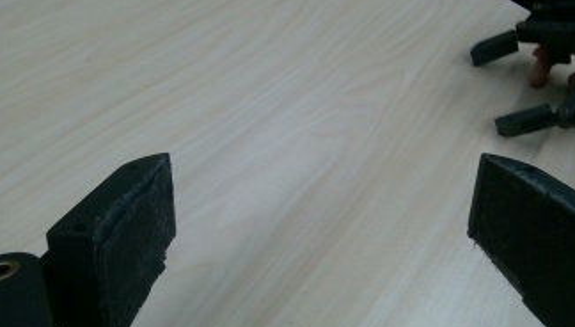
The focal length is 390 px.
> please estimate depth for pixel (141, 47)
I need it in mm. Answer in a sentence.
The distance between the lens and pixel (141, 47) is 315 millimeters.
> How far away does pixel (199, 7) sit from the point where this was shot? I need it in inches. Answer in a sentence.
Pixel (199, 7) sits 13.9 inches from the camera.
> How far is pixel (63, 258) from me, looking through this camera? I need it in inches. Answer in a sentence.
Along the camera's viewing axis, pixel (63, 258) is 2.4 inches out.
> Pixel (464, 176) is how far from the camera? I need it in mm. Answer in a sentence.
The estimated depth of pixel (464, 176) from the camera is 300 millimeters.
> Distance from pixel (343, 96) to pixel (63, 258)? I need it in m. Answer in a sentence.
The segment joining pixel (63, 258) and pixel (343, 96) has a length of 0.283 meters.
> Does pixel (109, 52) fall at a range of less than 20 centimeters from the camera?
no
